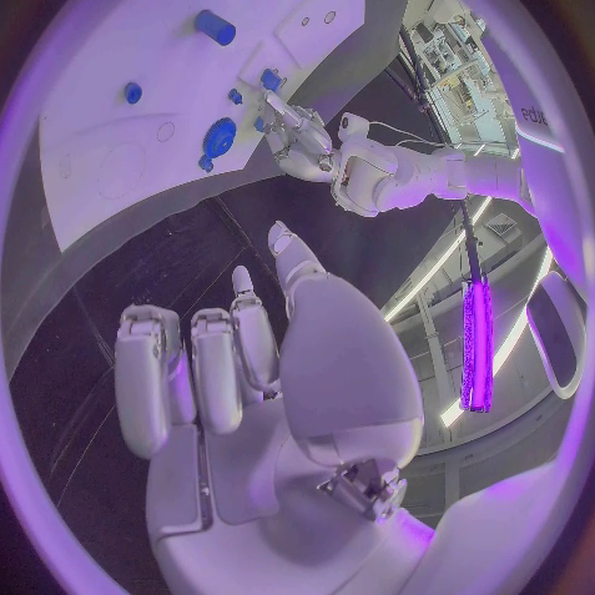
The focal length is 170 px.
Relative to the camera, pixel x=425, y=373 sits at a depth of 2.25m.
From pixel x=419, y=299 to pixel x=243, y=228 it is 3.01m.
Pixel x=403, y=303 lies at a distance from pixel x=425, y=265 of about 0.96m.
The z-distance from the camera to pixel x=328, y=227 is 1.06m.
The actual distance between pixel x=425, y=373 and pixel x=328, y=227 is close to 2.68m.
Looking through the camera, pixel x=425, y=265 is about 2.59m away.
The estimated depth of pixel x=243, y=228 from the camera is 0.95m.
Comparing pixel x=393, y=276 and pixel x=403, y=303, the smaller distance from the camera belongs to pixel x=393, y=276.
